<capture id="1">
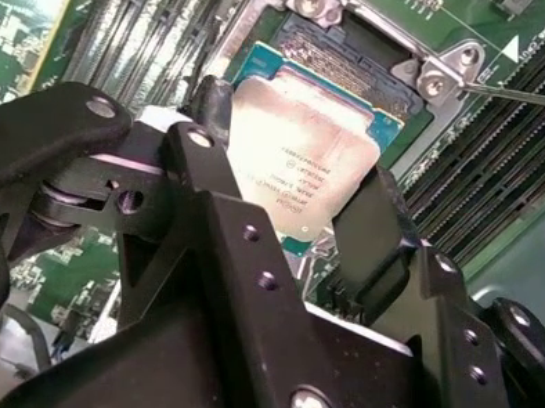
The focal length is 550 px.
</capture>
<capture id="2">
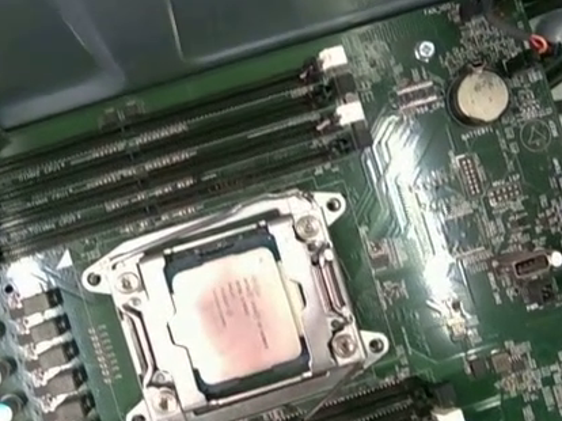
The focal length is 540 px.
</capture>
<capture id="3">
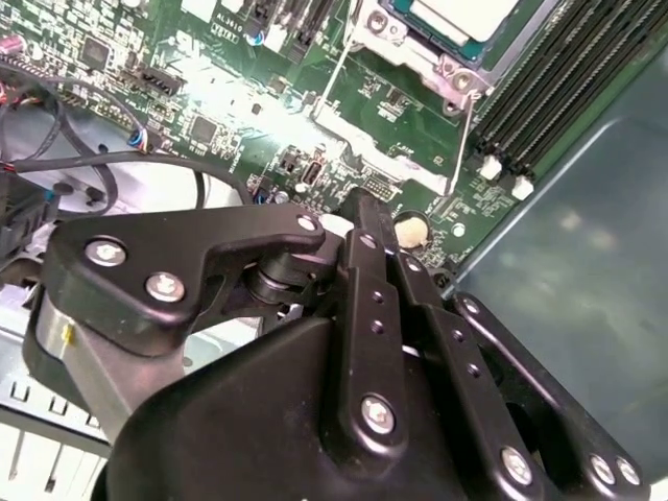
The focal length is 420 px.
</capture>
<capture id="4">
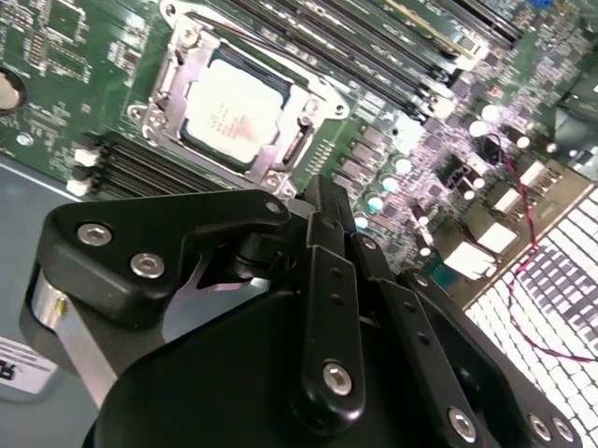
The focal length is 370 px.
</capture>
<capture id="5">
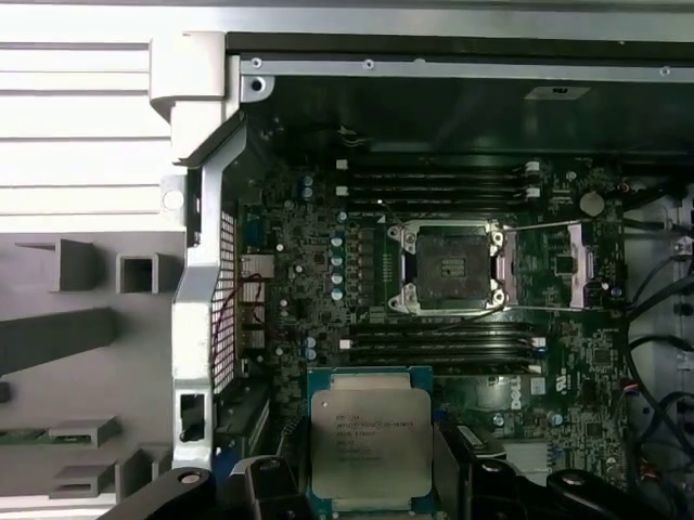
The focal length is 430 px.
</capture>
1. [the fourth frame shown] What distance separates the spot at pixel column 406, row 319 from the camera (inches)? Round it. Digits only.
4
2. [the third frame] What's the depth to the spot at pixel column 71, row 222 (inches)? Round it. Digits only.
3
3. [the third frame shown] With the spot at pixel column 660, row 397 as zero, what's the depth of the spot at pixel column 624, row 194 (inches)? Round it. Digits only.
2
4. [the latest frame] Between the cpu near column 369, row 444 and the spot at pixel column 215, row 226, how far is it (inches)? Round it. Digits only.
5
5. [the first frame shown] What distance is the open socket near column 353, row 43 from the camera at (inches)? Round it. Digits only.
7
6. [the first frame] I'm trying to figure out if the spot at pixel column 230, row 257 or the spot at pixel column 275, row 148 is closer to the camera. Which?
spot at pixel column 230, row 257
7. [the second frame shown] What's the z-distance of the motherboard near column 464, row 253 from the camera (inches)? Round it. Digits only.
8
